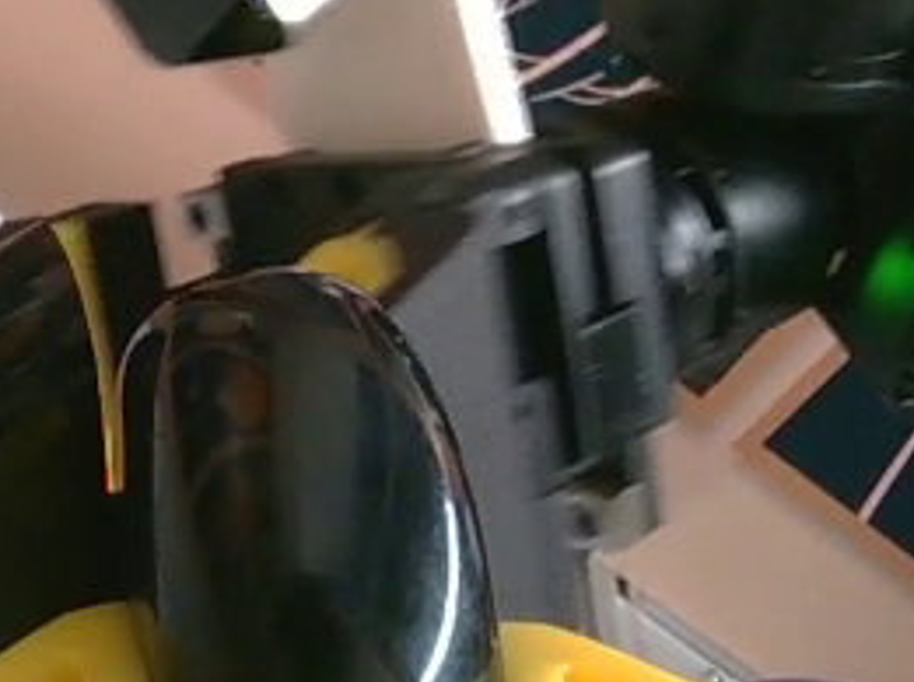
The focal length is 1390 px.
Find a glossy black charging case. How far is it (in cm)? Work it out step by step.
Position in the image: (292, 648)
Edge pixels: (162, 659), (494, 634)
Span in the image = sqrt((494 - 162)^2 + (659 - 634)^2) = 333 px
True span ≈ 1.8 cm
Distance from the camera = focal length * true span / span in the image = 1390 * 1.8 / 333 = 7.5 cm
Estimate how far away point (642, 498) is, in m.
0.20
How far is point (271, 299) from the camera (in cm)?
8.7
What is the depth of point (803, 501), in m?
0.74
